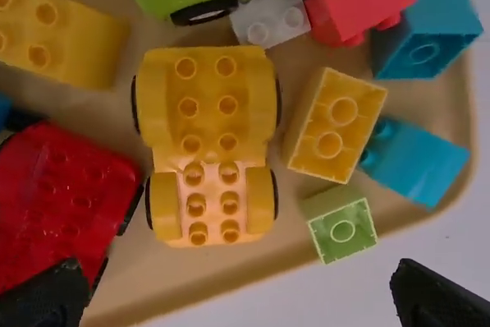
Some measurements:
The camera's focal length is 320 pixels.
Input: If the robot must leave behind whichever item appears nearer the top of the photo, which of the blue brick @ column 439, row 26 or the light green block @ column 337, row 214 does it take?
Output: the light green block
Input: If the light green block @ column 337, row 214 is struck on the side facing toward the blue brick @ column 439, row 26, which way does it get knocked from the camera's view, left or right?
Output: left
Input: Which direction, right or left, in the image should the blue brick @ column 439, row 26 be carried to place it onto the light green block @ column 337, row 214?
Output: left
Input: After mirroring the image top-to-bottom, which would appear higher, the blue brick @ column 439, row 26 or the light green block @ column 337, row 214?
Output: the light green block
